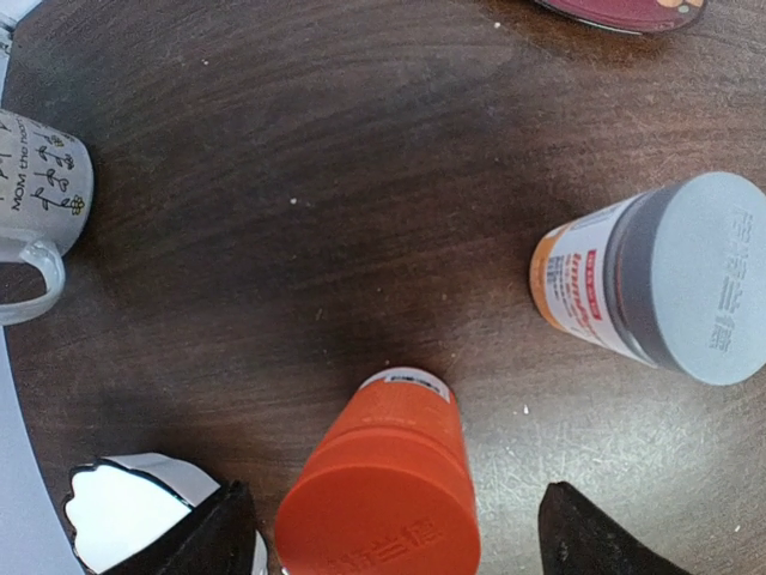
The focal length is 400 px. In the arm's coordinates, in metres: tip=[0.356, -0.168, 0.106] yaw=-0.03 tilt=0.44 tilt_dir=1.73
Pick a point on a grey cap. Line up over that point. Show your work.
Grey cap: pixel (689, 262)
Spot straight below the gripper: (398, 508)
Offset right in the picture ≈ 0.065 m
Offset up in the picture ≈ 0.061 m
Picture right, in the arm's axes = (cos(yaw), sin(yaw)) = (cos(-0.03), sin(-0.03)) = (1.000, -0.030)
Picture up, in the arm's axes = (-sin(yaw), cos(yaw)) = (0.030, 1.000)
Move = offset right × picture right + offset up × picture up = 0.065 × (1.000, -0.030) + 0.061 × (0.030, 1.000) = (0.067, 0.059) m
New position = tip + move = (0.356, -0.168) + (0.067, 0.059) = (0.423, -0.109) m
Distance to move = √(0.067² + 0.059²) = 0.089 m
Already lined up (within 0.02 m)? 0.089 ≥ 0.02, so no
